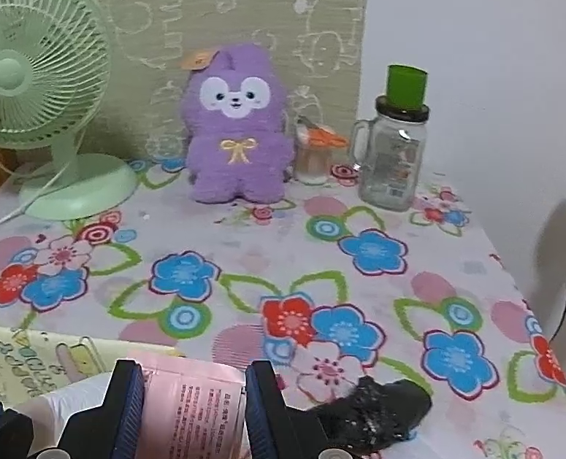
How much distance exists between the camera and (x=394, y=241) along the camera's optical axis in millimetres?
541

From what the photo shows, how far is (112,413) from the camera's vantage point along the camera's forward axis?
0.288 ft

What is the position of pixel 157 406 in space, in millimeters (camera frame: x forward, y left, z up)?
(116, 34, -50)

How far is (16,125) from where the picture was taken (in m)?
0.42

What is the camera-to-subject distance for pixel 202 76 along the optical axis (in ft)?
1.89

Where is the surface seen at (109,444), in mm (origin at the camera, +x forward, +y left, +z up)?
(77, 33, -43)

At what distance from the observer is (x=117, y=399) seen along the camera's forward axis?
0.09m

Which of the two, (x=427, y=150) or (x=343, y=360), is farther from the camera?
(x=427, y=150)

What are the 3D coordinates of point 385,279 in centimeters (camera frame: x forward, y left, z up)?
(47.8, -11.2, -5.3)

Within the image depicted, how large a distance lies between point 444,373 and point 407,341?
1.89 inches

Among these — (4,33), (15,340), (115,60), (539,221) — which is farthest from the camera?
(539,221)

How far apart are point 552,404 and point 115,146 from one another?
68.7 cm

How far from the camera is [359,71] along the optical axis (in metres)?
0.65

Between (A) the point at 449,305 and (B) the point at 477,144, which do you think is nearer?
(A) the point at 449,305

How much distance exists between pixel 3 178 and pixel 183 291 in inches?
17.13

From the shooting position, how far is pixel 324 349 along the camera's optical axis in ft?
1.27

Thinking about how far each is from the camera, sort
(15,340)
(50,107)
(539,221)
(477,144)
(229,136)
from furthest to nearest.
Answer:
(539,221), (477,144), (229,136), (50,107), (15,340)

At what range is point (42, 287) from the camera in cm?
41.9

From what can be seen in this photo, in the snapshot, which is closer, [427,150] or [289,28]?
[289,28]

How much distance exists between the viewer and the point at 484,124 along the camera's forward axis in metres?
0.70

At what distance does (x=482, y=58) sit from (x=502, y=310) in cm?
41.2

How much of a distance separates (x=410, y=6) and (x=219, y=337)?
0.54m

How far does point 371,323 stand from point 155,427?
330 mm
